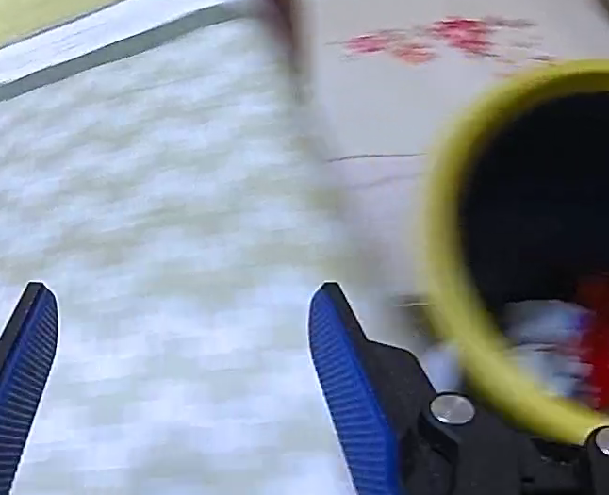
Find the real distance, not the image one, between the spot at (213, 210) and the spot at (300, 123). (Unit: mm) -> 66 millimeters.
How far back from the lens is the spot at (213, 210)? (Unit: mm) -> 228 millimeters.
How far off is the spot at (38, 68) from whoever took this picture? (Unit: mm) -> 324 millimeters.
